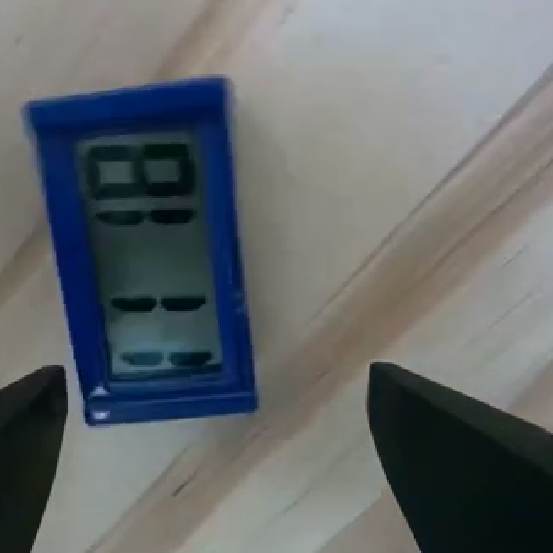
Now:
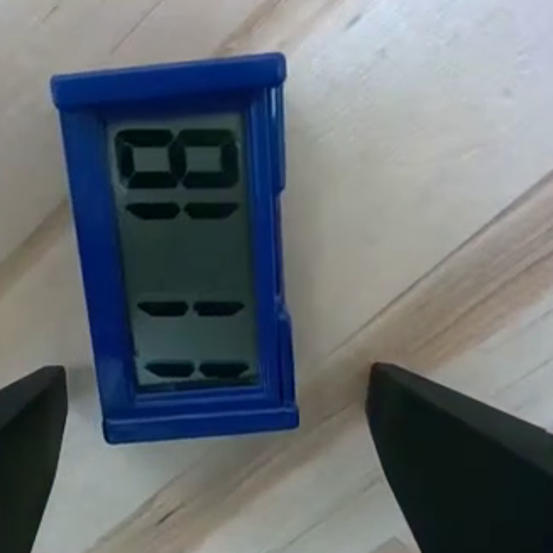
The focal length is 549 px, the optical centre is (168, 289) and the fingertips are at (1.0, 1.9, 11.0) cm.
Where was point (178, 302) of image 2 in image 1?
[147, 298]
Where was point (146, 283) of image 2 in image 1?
[117, 282]
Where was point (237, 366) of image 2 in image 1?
[202, 355]
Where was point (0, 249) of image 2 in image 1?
out of view
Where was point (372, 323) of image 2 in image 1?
[343, 292]
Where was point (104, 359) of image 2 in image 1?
[82, 353]
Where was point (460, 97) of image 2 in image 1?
[396, 68]
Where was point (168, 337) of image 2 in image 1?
[139, 330]
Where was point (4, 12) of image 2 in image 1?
out of view
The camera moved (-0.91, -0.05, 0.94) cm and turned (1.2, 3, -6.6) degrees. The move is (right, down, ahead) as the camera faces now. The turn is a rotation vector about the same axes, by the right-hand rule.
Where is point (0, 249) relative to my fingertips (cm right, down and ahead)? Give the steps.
Match in image 1: out of view, so can't triangulate
Depth ≈ 10.2 cm
Right of the camera = (x - centre x) · depth / focal length = (0 - 168) · 10.2 / 549 = -3.1 cm
Down from the camera = (y - centre y) · depth / focal length = (249 - 289) · 10.2 / 549 = -0.7 cm
From the fingertips = (right, down, depth) - fingertips = (-3.1, -0.7, 10.2) - (1.0, 1.9, 11.0) = (-4.1, -2.6, -0.8) cm
Is that point where the fingertips would close? no
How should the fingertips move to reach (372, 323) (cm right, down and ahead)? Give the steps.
Match in image 1: (343, 292)
Lens distortion: small
Without the rotation = (343, 292) rotated by (-1.2, -3, 6.6) degrees = (310, 322)
Shift in x = 310 - 372 = -62 px
Pixels from centre = 310 - 168 = 142 px
Depth = (focal length · move right - pixels from centre · move ahead) / shift = (549 · (-0.91) - 142 · 0.94) / (-62) = (-499.59 - 133.48) / (-62) = -633.07 / (-62) = 10.2 cm
Right of the camera = (x - centre x) · depth / focal length = (372 - 168) · 10.2 / 549 = 3.8 cm
Down from the camera = (y - centre y) · depth / focal length = (323 - 289) · 10.2 / 549 = 0.6 cm
From the fingertips = (right, down, depth) - fingertips = (3.8, 0.6, 10.2) - (1.0, 1.9, 11.0) = (2.8, -1.3, -0.8) cm
Is that point where the fingertips would close? maybe
